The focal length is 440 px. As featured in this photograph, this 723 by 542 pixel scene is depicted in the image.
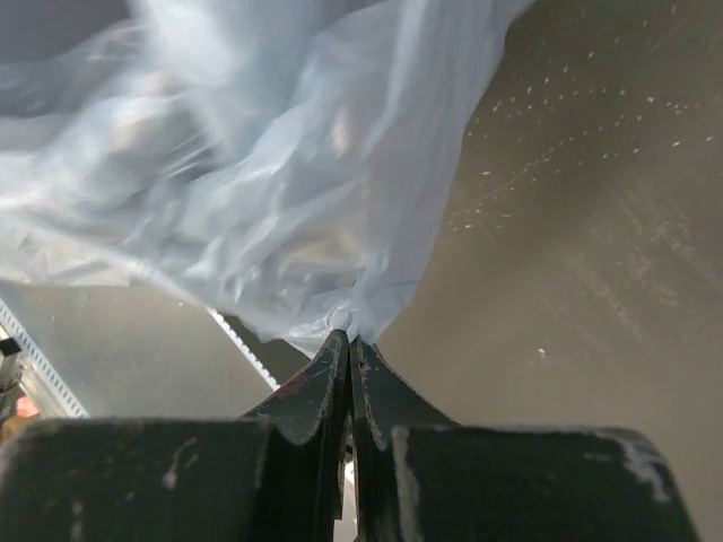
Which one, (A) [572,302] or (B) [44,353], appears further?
(B) [44,353]

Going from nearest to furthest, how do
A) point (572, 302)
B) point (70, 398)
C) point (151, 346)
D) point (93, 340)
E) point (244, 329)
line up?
1. point (572, 302)
2. point (244, 329)
3. point (151, 346)
4. point (93, 340)
5. point (70, 398)

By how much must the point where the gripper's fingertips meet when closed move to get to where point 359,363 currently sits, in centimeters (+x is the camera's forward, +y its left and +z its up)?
(-4.1, -0.3, -0.1)

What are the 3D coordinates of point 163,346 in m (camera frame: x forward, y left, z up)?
(0.533, 0.240, -0.086)

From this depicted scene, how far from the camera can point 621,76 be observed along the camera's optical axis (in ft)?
0.88

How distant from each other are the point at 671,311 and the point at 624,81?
0.494 feet

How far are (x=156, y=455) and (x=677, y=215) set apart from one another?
0.33 metres

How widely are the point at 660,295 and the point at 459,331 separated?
14.2 cm

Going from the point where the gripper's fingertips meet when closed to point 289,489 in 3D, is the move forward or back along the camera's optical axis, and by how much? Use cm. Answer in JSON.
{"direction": "back", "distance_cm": 11.0}

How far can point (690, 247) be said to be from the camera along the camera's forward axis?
27.6cm

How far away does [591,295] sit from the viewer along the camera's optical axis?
309mm

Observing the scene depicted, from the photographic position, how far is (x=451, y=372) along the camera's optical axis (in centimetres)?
37.4

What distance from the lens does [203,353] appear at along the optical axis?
1.651 feet

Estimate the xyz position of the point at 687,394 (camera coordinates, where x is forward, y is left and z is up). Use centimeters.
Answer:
(29.8, -22.2, -8.2)

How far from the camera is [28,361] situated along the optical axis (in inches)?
27.54

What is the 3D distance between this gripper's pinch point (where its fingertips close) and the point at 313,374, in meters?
0.05

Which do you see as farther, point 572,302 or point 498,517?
point 572,302

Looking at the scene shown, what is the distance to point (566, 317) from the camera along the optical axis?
1.053 feet

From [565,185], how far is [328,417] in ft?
0.91

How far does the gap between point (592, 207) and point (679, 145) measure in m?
0.06

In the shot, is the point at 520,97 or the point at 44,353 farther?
the point at 44,353

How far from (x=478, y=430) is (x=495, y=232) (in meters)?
0.31

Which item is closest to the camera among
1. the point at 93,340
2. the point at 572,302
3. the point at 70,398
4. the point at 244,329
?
the point at 572,302

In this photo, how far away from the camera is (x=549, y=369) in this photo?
13.24 inches

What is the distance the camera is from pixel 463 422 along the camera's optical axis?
15.01 inches

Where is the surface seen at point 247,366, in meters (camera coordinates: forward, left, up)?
(0.477, 0.122, -0.099)

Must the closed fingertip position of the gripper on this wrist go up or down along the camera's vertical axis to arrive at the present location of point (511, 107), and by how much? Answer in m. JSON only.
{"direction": "up", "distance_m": 0.134}
